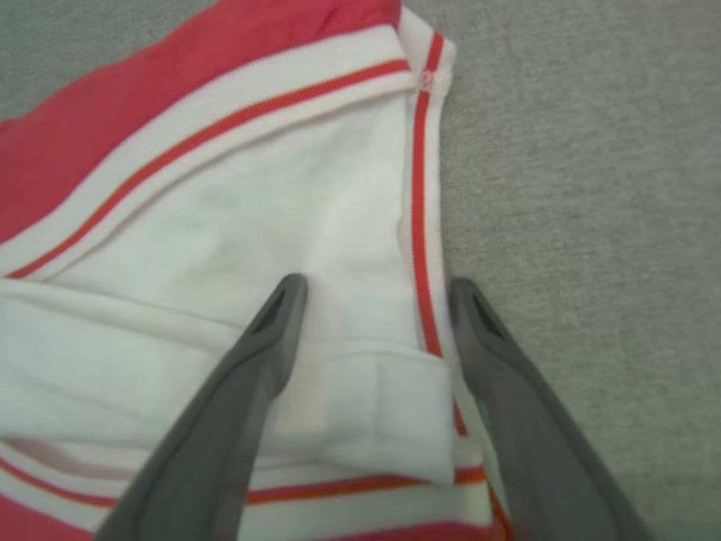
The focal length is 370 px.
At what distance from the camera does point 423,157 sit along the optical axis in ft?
0.33

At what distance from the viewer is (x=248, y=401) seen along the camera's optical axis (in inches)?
2.77

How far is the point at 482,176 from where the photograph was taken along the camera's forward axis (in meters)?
0.10

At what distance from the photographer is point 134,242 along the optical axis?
0.361 ft

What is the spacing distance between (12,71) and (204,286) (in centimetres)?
13.0

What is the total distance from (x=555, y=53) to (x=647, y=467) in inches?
4.46

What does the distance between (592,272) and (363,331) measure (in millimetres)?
61

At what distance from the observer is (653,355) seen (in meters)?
0.09

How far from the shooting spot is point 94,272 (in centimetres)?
11.2

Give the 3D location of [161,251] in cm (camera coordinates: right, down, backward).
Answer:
(-5.7, -0.6, -10.7)

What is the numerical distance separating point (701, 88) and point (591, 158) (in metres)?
0.04

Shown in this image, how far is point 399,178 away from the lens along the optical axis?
10.0 centimetres

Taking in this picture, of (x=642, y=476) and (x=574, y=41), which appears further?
(x=574, y=41)

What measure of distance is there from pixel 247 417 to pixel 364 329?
0.124 ft

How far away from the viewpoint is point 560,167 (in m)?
0.10

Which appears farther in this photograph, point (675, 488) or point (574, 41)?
point (574, 41)

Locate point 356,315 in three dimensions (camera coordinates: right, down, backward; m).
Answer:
(-0.001, 0.012, -0.098)

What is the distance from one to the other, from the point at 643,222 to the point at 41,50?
0.22 metres

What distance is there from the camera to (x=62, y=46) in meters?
0.14

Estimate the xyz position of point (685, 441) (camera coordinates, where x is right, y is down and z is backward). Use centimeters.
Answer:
(7.7, 4.1, -8.1)
